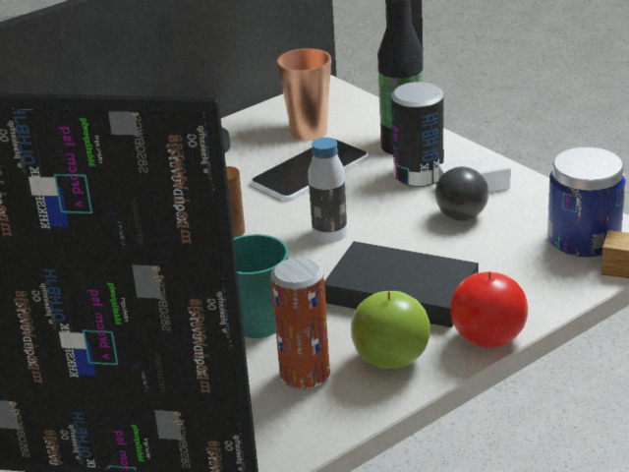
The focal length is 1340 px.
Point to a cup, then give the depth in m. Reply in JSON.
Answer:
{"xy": [306, 91], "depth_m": 1.809}

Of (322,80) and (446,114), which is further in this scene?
(446,114)

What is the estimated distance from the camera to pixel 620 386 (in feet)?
8.22

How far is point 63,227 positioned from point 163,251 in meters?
0.08

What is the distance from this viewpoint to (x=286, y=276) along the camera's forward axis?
1.33 m

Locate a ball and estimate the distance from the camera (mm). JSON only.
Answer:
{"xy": [462, 193], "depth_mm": 1611}

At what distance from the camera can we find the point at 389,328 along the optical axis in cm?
136.1

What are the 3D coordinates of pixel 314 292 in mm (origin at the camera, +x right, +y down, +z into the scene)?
(0, 56, 1325)

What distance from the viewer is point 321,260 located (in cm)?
159.6

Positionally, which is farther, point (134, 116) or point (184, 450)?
point (184, 450)

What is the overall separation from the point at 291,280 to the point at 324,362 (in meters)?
0.11

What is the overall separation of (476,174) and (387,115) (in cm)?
20.4

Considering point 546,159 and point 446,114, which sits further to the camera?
point 446,114

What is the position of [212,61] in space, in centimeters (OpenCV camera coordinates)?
(-14.4, -24.6, 188.4)

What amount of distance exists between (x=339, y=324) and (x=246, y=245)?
136mm

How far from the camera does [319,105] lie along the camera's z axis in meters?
1.83

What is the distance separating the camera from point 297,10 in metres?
1.95

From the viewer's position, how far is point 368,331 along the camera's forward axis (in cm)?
136.9

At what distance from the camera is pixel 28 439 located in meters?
1.13
